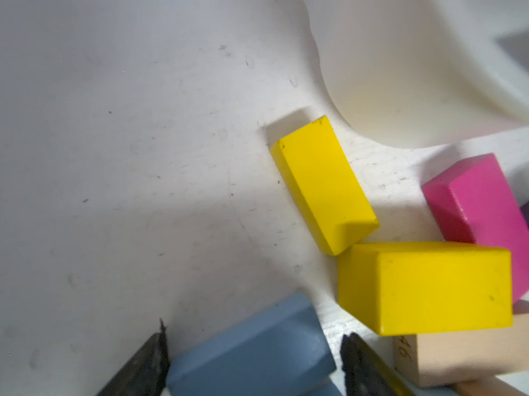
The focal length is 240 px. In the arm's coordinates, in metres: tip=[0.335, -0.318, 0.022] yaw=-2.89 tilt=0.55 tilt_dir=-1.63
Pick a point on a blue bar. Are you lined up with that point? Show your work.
Blue bar: at (249, 362)
Spot straight below the gripper: (252, 343)
Gap right in the picture: about -0.003 m
Gap up in the picture: about -0.004 m
Picture right, in the arm's axes = (cos(yaw), sin(yaw)) = (cos(-2.89), sin(-2.89)) = (-0.969, -0.249)
Picture up, in the arm's axes = (-sin(yaw), cos(yaw)) = (0.249, -0.969)
Move = gap right * picture right + gap up * picture up = -0.003 * (-0.969, -0.249) + (-0.004) * (0.249, -0.969) = (0.002, 0.005) m
New position = tip + move = (0.335, -0.318) + (0.002, 0.005) = (0.337, -0.313) m
Distance to move = sqrt(0.002^2 + 0.005^2) = 0.005 m
Lined up (within 0.02 m)? 0.005 < 0.02, so yes
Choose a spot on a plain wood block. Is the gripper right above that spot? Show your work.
Plain wood block: at (482, 343)
Spot straight below the gripper: (252, 343)
Gap right in the picture: about 0.100 m
Gap up in the picture: about -0.006 m
Picture right, in the arm's axes = (cos(yaw), sin(yaw)) = (cos(-2.89), sin(-2.89)) = (-0.969, -0.249)
Picture up, in the arm's axes = (-sin(yaw), cos(yaw)) = (0.249, -0.969)
Move = gap right * picture right + gap up * picture up = 0.100 * (-0.969, -0.249) + (-0.006) * (0.249, -0.969) = (-0.098, -0.019) m
New position = tip + move = (0.335, -0.318) + (-0.098, -0.019) = (0.237, -0.337) m
Distance to move = sqrt((-0.098)^2 + (-0.019)^2) = 0.100 m
Lined up (within 0.02 m)? 0.100 >= 0.02, so no
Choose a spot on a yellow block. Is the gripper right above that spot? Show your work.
Yellow block: at (426, 288)
Spot straight below the gripper: (252, 343)
Gap right in the picture: about 0.059 m
Gap up in the picture: about 0.022 m
Picture right, in the arm's axes = (cos(yaw), sin(yaw)) = (cos(-2.89), sin(-2.89)) = (-0.969, -0.249)
Picture up, in the arm's axes = (-sin(yaw), cos(yaw)) = (0.249, -0.969)
Move = gap right * picture right + gap up * picture up = 0.059 * (-0.969, -0.249) + 0.022 * (0.249, -0.969) = (-0.052, -0.036) m
New position = tip + move = (0.335, -0.318) + (-0.052, -0.036) = (0.283, -0.354) m
Distance to move = sqrt((-0.052)^2 + (-0.036)^2) = 0.063 m
Lined up (within 0.02 m)? 0.063 >= 0.02, so no
